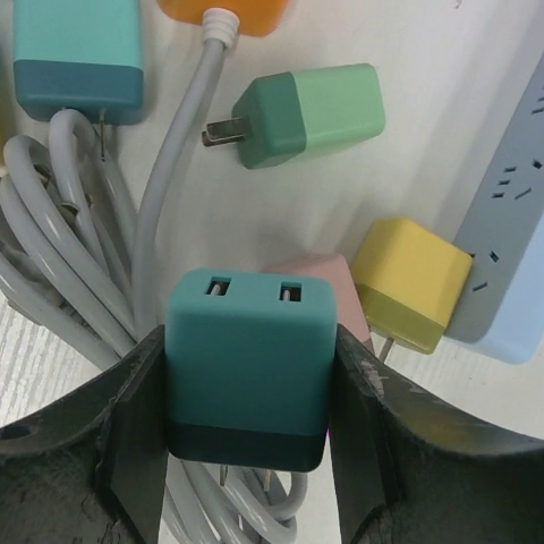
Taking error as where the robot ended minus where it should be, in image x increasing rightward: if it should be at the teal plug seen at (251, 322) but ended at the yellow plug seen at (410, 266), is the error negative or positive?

positive

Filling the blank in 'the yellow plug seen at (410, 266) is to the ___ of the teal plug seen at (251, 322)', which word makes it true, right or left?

right

